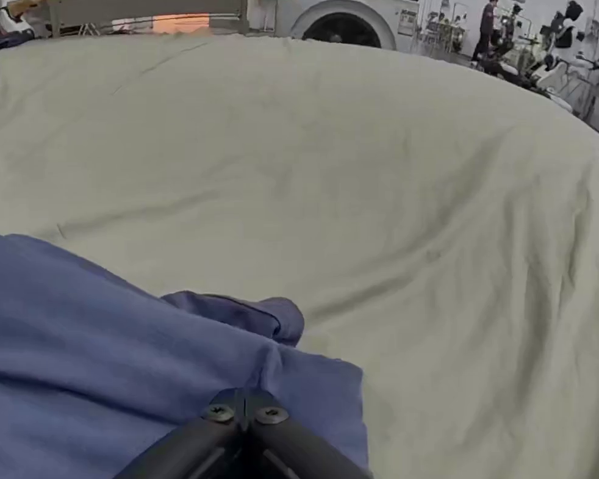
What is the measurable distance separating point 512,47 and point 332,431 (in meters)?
7.323

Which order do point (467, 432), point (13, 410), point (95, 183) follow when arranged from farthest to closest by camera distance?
1. point (95, 183)
2. point (467, 432)
3. point (13, 410)

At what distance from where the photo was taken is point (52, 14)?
2.429 feet

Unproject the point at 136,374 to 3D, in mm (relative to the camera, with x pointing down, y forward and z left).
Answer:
(50, 110, 58)

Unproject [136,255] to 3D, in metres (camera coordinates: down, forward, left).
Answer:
(0.008, 0.167, 0.084)

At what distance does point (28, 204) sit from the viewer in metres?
0.180

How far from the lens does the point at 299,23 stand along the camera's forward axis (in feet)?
4.176

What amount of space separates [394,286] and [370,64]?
540 mm

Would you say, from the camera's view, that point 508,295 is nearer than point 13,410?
No

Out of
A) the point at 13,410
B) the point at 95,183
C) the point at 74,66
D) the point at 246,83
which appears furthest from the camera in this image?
the point at 74,66

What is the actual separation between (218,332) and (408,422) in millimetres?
88

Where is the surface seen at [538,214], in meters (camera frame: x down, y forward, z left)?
(-0.021, 0.254, -0.205)

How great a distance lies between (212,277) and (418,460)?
0.125m

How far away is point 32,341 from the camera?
106mm

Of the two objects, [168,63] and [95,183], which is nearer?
[95,183]

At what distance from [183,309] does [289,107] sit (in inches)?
10.75

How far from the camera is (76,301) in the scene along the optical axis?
4.59 inches

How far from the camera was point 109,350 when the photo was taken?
0.367ft

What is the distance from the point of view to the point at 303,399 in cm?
11.6

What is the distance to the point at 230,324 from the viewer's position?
0.134 meters

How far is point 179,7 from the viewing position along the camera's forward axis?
981 mm

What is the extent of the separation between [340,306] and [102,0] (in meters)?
1.180

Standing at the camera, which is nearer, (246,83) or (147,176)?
(147,176)
